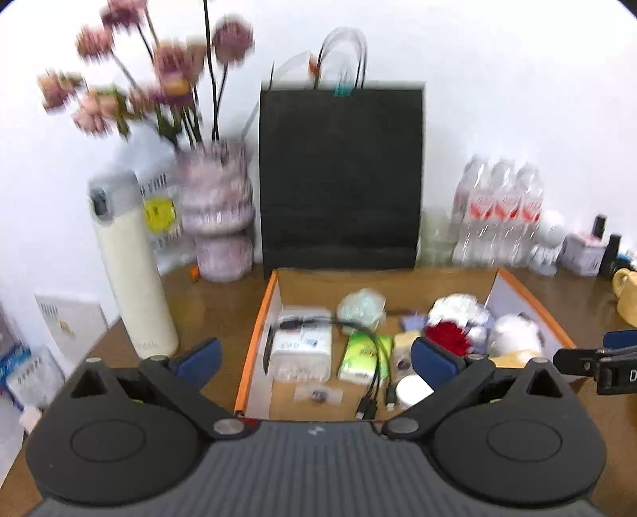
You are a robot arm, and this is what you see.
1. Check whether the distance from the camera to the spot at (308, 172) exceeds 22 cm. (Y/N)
Y
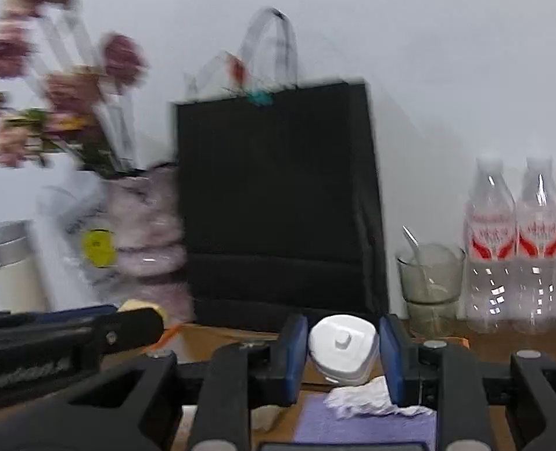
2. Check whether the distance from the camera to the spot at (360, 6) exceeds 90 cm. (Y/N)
N
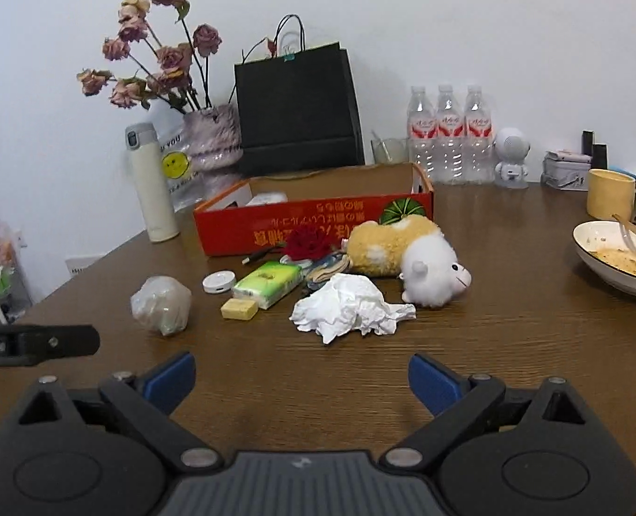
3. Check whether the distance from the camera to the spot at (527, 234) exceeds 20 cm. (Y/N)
Y
